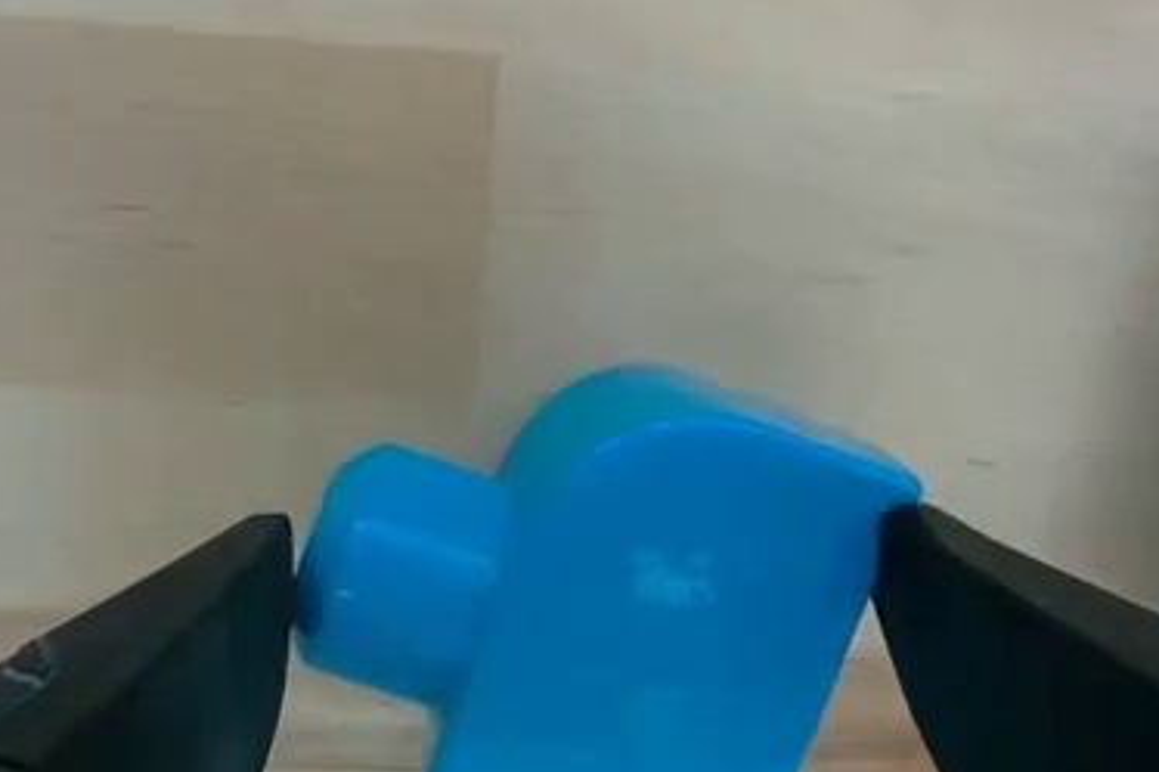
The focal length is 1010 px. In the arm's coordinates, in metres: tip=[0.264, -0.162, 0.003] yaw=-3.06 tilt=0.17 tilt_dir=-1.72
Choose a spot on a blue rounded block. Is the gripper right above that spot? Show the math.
Blue rounded block: at (621, 646)
Spot straight below the gripper: (615, 564)
Error right in the image ~ 0.000 m
Error up in the image ~ -0.008 m
Image right, in the arm's axes = (cos(yaw), sin(yaw)) = (cos(-3.06), sin(-3.06)) = (-0.997, -0.082)
Image up, in the arm's axes = (-sin(yaw), cos(yaw)) = (0.082, -0.997)
Move = error right * image right + error up * image up = 0.000 * (-0.997, -0.082) + (-0.008) * (0.082, -0.997) = (-0.001, 0.008) m
New position = tip + move = (0.264, -0.162) + (-0.001, 0.008) = (0.263, -0.154) m
Distance to move = sqrt((-0.001)**2 + 0.008**2) = 0.008 m
Lined up (within 0.02 m)? 0.008 < 0.02, so yes
